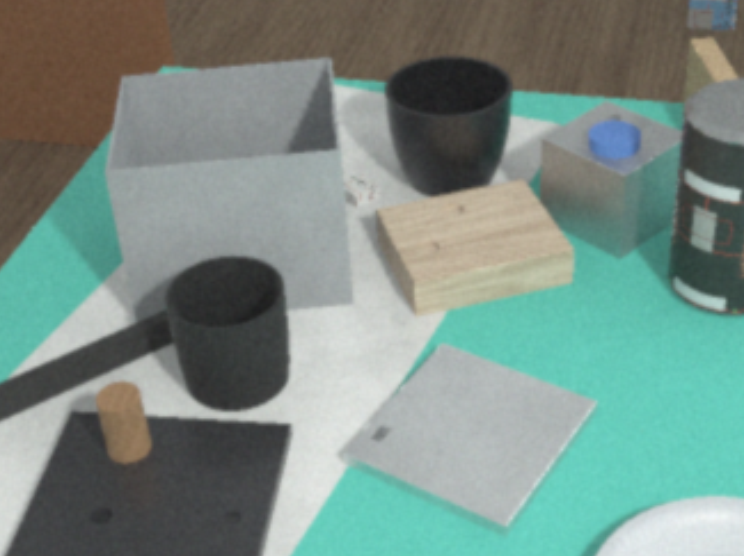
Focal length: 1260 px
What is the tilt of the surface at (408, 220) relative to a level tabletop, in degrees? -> 0
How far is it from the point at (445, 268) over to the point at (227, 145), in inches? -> 6.8
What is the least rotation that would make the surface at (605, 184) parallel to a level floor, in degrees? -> 90
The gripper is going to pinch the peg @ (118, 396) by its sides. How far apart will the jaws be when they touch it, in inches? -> 0.9
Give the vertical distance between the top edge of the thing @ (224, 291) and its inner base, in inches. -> 2.2
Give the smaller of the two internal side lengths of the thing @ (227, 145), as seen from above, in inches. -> 4.2
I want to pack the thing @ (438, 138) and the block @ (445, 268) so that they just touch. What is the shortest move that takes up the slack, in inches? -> 0.8
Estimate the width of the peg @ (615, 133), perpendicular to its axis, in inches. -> 1.2
